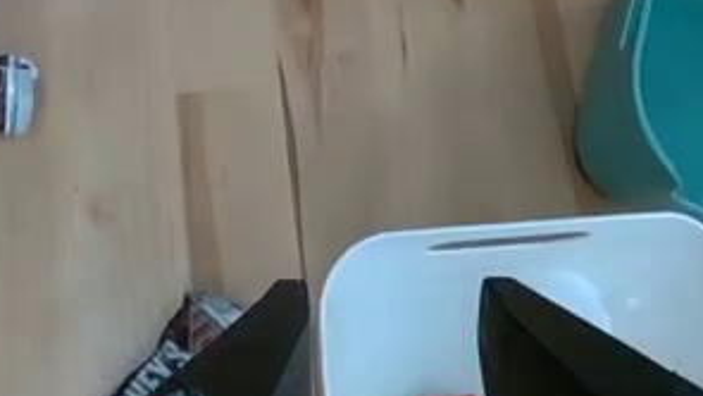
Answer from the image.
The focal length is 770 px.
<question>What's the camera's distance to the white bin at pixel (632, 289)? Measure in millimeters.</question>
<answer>That's 305 millimeters.</answer>
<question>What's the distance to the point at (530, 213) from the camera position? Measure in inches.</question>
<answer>It's roughly 13.0 inches from the lens.</answer>
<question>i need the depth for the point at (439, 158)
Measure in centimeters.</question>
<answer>Somewhere near 33.0 centimeters.</answer>
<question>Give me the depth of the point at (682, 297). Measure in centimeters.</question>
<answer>It's 27.4 centimeters away.</answer>
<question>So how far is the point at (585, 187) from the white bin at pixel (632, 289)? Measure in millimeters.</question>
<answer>About 53 millimeters.</answer>
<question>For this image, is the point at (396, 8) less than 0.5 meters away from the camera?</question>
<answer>Yep.</answer>
